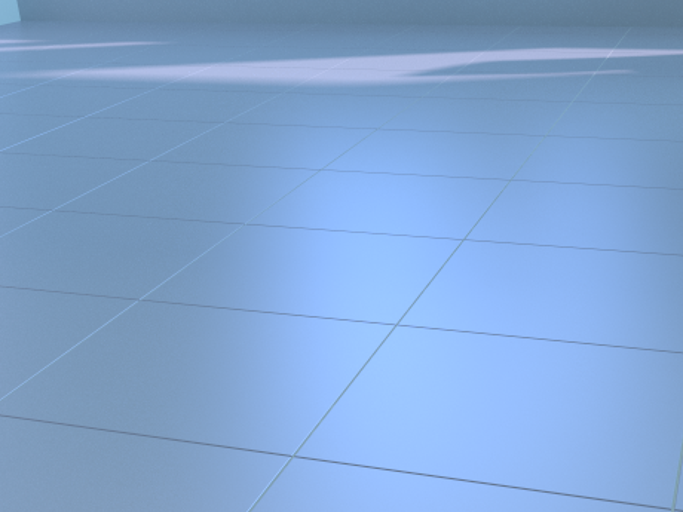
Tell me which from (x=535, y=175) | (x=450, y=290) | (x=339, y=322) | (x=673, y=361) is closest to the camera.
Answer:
(x=673, y=361)

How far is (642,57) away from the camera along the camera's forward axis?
369cm

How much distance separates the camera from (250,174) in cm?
244

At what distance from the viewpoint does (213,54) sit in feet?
13.0

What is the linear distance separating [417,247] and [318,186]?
0.41 metres

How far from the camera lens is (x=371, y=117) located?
9.63 ft

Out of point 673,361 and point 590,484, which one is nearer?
point 590,484

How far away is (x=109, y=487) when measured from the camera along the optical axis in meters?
1.24

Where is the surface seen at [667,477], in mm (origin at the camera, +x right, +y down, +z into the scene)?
(298, 203, 1259)

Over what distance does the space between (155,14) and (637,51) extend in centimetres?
184

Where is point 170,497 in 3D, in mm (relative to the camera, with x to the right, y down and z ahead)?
(-158, 222, 1218)

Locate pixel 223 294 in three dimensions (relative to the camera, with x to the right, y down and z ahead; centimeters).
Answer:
(-16, 5, 177)

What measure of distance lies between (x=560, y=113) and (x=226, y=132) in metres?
0.74

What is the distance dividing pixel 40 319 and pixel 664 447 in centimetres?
80

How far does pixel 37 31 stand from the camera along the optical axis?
461cm

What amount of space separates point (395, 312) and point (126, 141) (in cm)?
121

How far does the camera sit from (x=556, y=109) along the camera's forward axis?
2.99 metres

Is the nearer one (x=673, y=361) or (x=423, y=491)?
(x=423, y=491)

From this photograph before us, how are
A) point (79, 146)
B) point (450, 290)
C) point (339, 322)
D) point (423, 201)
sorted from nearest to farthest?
1. point (339, 322)
2. point (450, 290)
3. point (423, 201)
4. point (79, 146)

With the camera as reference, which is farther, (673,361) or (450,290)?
(450,290)

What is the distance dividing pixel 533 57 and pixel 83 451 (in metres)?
2.66

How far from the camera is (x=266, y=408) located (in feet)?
4.63

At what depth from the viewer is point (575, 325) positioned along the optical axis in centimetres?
165
